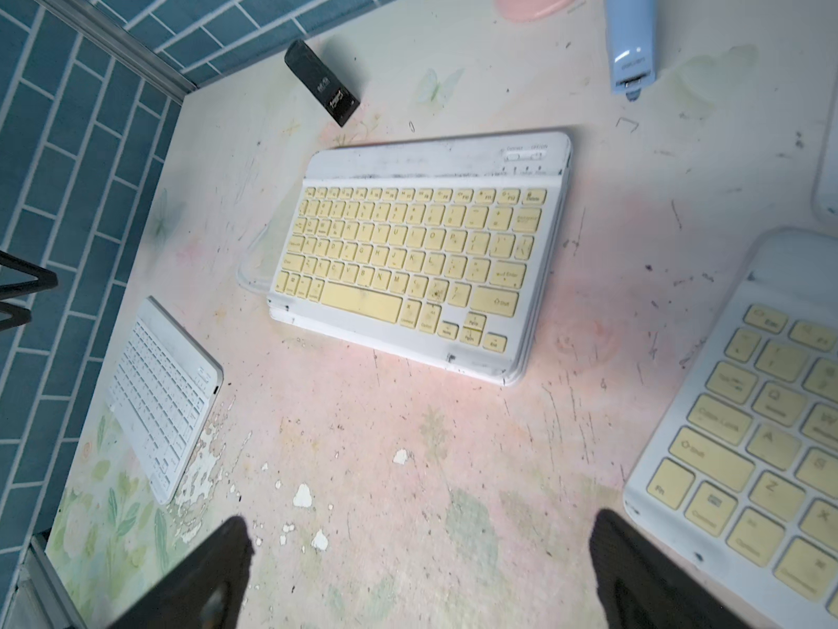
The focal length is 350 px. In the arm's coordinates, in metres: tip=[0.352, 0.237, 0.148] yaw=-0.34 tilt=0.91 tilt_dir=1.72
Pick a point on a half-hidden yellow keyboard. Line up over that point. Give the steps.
Half-hidden yellow keyboard: at (782, 468)
Spot straight below the gripper: (534, 484)
Error right in the image ≈ 0.107 m
Error up in the image ≈ 0.012 m
Image right, in the arm's axes = (cos(yaw), sin(yaw)) = (cos(-0.34), sin(-0.34)) = (0.943, -0.333)
Image up, in the arm's axes = (-sin(yaw), cos(yaw)) = (0.333, 0.943)
Move = error right × image right + error up × image up = 0.107 × (0.943, -0.333) + 0.012 × (0.333, 0.943) = (0.105, -0.024) m
Target = tip + move = (0.352, 0.237) + (0.105, -0.024) = (0.457, 0.213) m
Length of the move = √(0.105² + (-0.024)²) = 0.108 m
Lined up already (within 0.02 m)? 0.108 ≥ 0.02, so no
